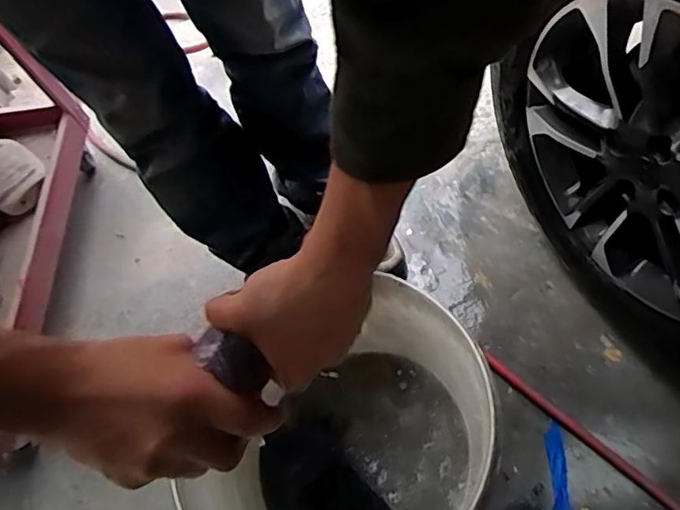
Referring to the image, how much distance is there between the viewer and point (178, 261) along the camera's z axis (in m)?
1.040

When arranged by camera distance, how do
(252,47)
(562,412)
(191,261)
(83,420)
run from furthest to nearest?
(191,261) > (562,412) > (252,47) > (83,420)

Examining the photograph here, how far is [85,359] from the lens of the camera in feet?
1.181

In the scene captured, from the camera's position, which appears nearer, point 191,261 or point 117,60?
point 117,60

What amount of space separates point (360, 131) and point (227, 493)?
1.645 ft

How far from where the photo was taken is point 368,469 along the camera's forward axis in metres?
0.691

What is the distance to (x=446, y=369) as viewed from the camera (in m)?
0.656

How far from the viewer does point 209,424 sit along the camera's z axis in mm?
346

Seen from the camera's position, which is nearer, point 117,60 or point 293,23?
point 117,60

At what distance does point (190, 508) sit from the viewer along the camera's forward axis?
0.513 metres

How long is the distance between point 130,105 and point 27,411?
1.188 feet

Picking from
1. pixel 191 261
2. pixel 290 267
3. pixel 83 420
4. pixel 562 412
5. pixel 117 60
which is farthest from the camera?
pixel 191 261

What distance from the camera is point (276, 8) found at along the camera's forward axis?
2.099ft

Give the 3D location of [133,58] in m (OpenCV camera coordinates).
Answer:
(-0.210, -0.204, 0.590)

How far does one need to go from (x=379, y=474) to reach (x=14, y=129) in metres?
0.866

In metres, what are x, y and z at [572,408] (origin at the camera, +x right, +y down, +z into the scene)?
(0.359, 0.235, 0.805)

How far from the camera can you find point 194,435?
0.343m

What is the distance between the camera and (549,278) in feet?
2.924

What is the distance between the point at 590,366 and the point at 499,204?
330 mm

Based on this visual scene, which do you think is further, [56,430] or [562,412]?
[562,412]

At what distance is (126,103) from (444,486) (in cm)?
57.3

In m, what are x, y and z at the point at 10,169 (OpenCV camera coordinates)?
(-0.541, -0.144, 0.984)

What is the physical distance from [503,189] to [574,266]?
22.3cm
